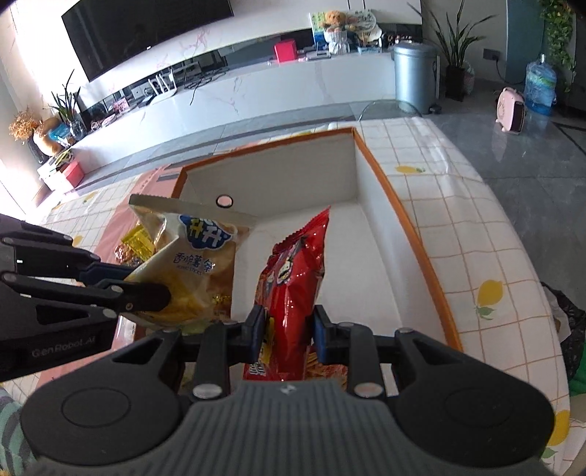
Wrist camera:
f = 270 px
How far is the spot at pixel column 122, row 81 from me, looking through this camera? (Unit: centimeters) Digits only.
151.7
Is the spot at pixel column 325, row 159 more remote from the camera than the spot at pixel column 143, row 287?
Yes
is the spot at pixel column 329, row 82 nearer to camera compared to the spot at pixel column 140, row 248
No
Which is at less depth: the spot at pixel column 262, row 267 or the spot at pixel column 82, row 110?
spot at pixel column 262, row 267
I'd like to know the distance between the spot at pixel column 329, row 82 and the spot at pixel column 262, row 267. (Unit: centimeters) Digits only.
151.0
